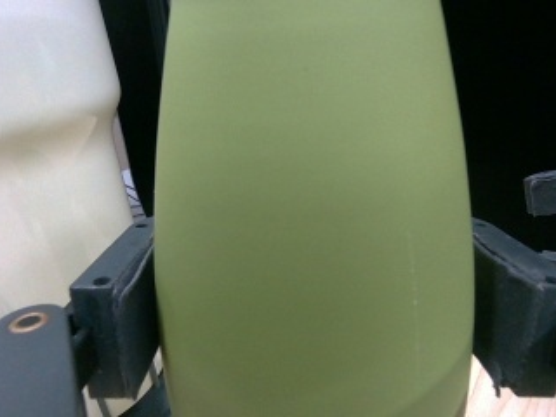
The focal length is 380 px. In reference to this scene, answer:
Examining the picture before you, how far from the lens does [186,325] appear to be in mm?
66

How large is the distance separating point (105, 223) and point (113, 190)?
0.58 inches

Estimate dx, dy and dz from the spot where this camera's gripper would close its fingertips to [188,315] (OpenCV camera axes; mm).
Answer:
(-24, 11, -49)

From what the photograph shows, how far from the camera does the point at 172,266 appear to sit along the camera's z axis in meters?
0.065

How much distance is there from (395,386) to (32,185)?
0.132m

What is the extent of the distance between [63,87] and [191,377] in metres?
0.110

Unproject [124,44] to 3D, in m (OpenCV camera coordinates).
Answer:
(-0.487, -0.521, 1.186)

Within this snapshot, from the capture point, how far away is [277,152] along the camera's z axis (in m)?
0.054

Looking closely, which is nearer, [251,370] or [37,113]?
[251,370]

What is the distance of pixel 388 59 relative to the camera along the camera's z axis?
54 mm

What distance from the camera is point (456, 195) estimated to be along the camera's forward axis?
0.062 metres

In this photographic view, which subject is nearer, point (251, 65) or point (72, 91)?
point (251, 65)

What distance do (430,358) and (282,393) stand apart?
26 mm

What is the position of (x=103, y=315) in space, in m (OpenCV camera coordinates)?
(-0.030, 0.019, 0.065)

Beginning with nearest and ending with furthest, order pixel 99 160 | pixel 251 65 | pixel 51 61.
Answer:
pixel 251 65
pixel 51 61
pixel 99 160

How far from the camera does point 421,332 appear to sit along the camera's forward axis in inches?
2.47

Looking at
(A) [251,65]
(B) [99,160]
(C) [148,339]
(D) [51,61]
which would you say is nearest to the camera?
(A) [251,65]

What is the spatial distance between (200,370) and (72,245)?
97 mm

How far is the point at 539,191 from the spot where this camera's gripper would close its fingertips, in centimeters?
18.4

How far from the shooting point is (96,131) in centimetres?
14.7

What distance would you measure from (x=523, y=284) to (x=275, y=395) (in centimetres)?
4.9

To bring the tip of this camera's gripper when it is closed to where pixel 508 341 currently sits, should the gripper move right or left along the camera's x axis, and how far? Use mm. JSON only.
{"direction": "right", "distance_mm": 35}

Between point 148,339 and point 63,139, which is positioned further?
point 63,139

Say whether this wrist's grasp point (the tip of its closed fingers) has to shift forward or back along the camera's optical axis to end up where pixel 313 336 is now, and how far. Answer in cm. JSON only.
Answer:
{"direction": "back", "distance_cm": 5.4}

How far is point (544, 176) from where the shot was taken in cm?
22.2

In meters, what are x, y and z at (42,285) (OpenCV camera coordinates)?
(-0.085, 0.028, 0.134)

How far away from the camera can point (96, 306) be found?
6.5 centimetres
